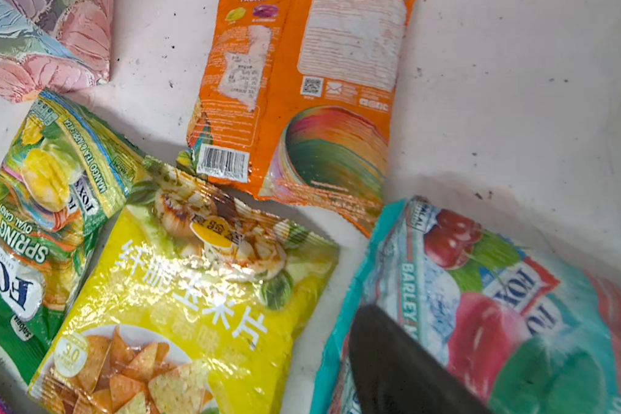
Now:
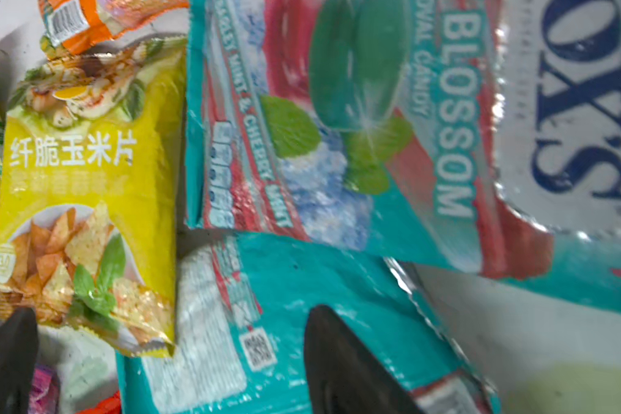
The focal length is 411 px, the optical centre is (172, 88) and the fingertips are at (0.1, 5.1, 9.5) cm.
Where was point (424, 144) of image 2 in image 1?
out of view
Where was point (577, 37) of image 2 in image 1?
out of view
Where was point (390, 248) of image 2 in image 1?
out of view
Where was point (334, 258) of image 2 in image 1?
out of view
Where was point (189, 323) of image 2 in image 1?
out of view
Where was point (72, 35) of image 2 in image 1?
[223, 177]
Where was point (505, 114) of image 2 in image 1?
out of view
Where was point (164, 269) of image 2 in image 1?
out of view
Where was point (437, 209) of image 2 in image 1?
out of view
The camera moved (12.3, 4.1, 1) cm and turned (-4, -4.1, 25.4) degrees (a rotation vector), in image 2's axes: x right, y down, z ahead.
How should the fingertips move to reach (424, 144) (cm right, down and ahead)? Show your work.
Match in image 1: out of view, so can't triangulate
Estimated depth ≈ 13.3 cm
Right of the camera = (x − centre x) × depth / focal length = (424 − 172) × 13.3 / 411 = 8.2 cm
Down from the camera = (y − centre y) × depth / focal length = (144 − 88) × 13.3 / 411 = 1.8 cm
Offset = (right, down, depth) − fingertips = (8.2, 1.8, 13.3) − (0.1, 5.1, 9.5) = (8.1, -3.3, 3.8) cm
If I closed now, would that point be between the fingertips? no
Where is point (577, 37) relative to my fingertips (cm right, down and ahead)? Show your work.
Match in image 1: out of view, so can't triangulate
Estimated depth ≈ 11.7 cm
Right of the camera = (x − centre x) × depth / focal length = (577 − 172) × 11.7 / 411 = 11.5 cm
Down from the camera = (y − centre y) × depth / focal length = (37 − 88) × 11.7 / 411 = -1.5 cm
Offset = (right, down, depth) − fingertips = (11.5, -1.5, 11.7) − (0.1, 5.1, 9.5) = (11.4, -6.6, 2.2) cm
If I closed now, would that point be between the fingertips? no
